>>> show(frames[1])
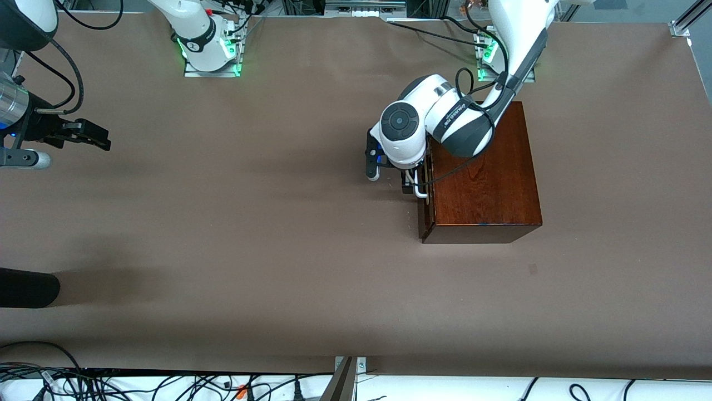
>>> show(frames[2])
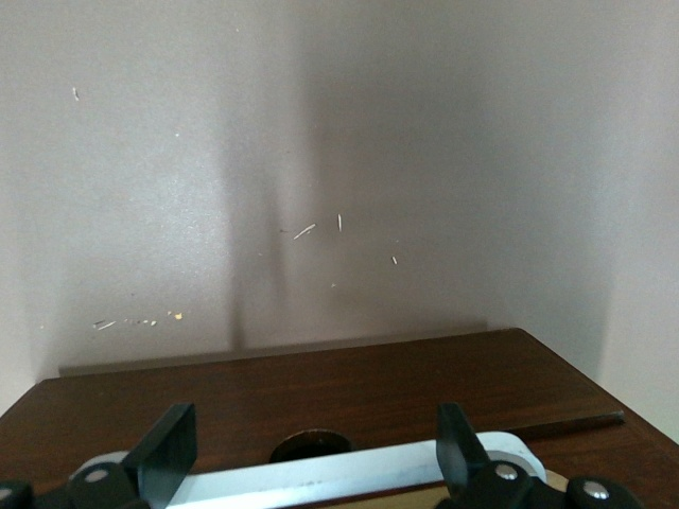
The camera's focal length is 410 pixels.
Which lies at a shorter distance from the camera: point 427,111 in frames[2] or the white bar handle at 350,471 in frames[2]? It looks like the white bar handle at 350,471 in frames[2] is nearer.
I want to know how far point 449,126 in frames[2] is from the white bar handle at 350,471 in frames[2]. Roughly 21.7 cm.
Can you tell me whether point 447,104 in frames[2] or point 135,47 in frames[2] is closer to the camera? Point 135,47 in frames[2] is the nearer one.
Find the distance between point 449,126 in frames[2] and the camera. Point 449,126 in frames[2] sits about 27.0 cm away.
